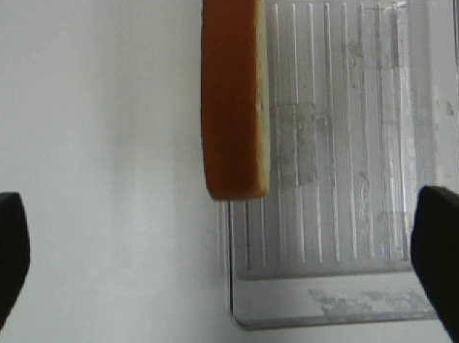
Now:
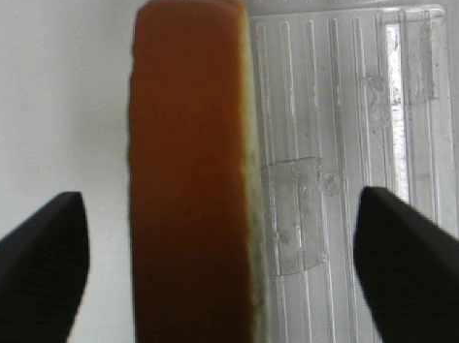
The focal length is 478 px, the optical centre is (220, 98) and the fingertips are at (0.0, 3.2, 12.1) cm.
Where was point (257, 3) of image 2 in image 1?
out of view
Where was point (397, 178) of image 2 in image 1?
[370, 122]
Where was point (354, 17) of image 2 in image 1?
[342, 4]
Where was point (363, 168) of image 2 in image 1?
[345, 113]
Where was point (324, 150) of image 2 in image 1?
[317, 99]
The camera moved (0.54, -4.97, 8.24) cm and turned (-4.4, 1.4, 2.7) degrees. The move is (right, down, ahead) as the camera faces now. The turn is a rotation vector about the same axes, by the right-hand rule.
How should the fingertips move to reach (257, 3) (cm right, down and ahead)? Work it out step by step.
Match in image 1: out of view, so can't triangulate
Depth by eye ≈ 21.0 cm
Right of the camera = (x - centre x) · depth / focal length = (257 - 220) · 21.0 / 478 = 1.6 cm
Down from the camera = (y - centre y) · depth / focal length = (3 - 98) · 21.0 / 478 = -4.2 cm
From the fingertips = (right, down, depth) - fingertips = (1.6, -4.2, 21.0) - (0.0, 3.2, 12.1) = (1.6, -7.4, 8.9) cm
Between the fingers? no
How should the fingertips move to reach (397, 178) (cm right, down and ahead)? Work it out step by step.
Match in image 1: (370, 122)
Lens distortion: small
Corrected for the turn = (370, 122) rotated by (4.4, -1.4, -2.7) degrees = (357, 78)
Disparity in y = 78 - 178 = -100 px
Pixels from centre = 78 - 98 = -20 px
Depth = (focal length · move down - pixels from centre · move ahead) / disparity = (478 · (-4.97) - (-20) · 8.24) / (-100) = (-2375.66 - (-164.8)) / (-100) = -2210.86 / (-100) = 22.1 cm
Right of the camera = (x - centre x) · depth / focal length = (397 - 220) · 22.1 / 478 = 8.2 cm
Down from the camera = (y - centre y) · depth / focal length = (178 - 98) · 22.1 / 478 = 3.7 cm
From the fingertips = (right, down, depth) - fingertips = (8.2, 3.7, 22.1) - (0.0, 3.2, 12.1) = (8.2, 0.5, 10.0) cm
Between the fingers? no
